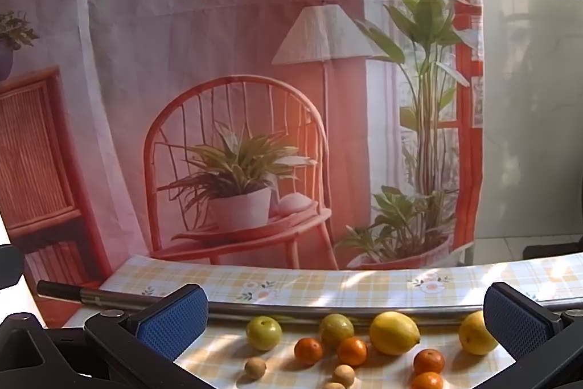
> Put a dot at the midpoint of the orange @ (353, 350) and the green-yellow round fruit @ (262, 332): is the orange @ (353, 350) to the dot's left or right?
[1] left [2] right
[2]
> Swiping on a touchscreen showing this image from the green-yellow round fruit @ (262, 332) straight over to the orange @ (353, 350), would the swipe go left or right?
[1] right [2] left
[1]
